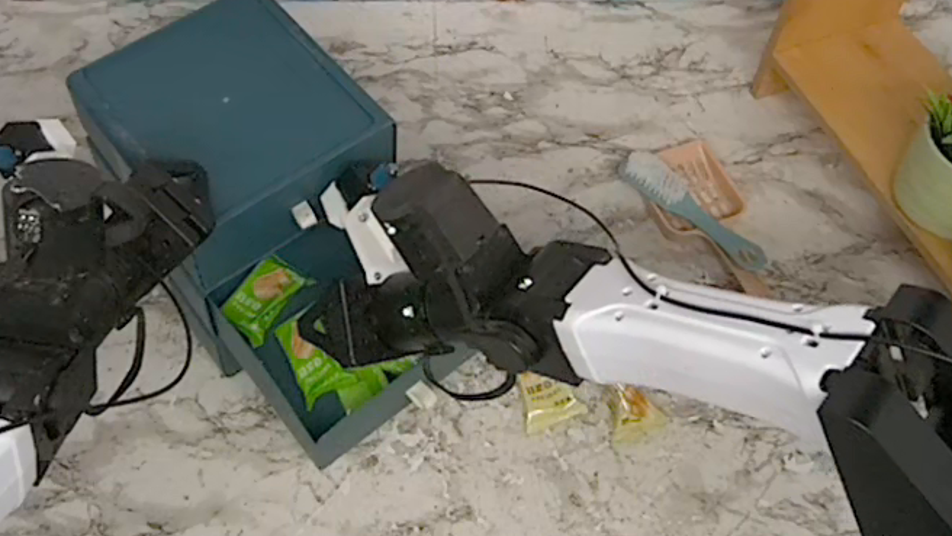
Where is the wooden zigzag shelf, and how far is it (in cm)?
(840, 45), 110.2 cm
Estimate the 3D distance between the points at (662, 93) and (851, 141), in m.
0.202
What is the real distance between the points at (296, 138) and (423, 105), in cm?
33.3
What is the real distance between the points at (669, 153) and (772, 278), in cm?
15.7
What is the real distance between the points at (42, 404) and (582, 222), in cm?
61.0
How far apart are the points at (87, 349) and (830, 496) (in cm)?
62.2
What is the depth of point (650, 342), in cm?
60.2
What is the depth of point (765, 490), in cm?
90.0
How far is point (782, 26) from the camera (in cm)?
108.0
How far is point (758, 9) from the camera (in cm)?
124.0
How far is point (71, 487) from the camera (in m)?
0.901
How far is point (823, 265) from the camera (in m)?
1.034
